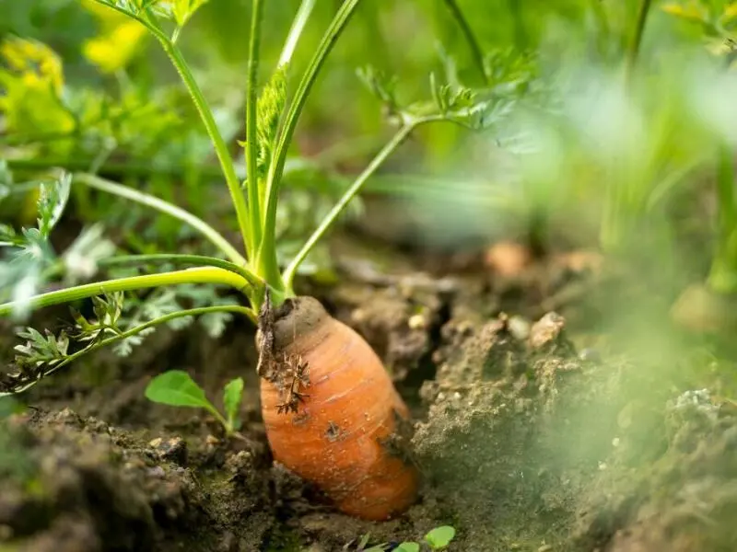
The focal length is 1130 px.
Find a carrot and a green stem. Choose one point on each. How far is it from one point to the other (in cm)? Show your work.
Carrot: at (334, 414), depth ≈ 31.2 cm
Green stem: at (211, 132), depth ≈ 30.6 cm
Gap across the image ≈ 8.4 cm
Depth gap = 31.2 − 30.6 = 0.6 cm
Total distance = √(gap across the image² + depth gap²) = √(8.4² + 0.6²) = 8.4 cm
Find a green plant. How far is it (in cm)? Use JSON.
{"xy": [196, 397], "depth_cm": 31.8}
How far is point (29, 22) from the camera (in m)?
0.418
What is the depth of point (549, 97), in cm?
33.4
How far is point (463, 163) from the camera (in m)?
0.468
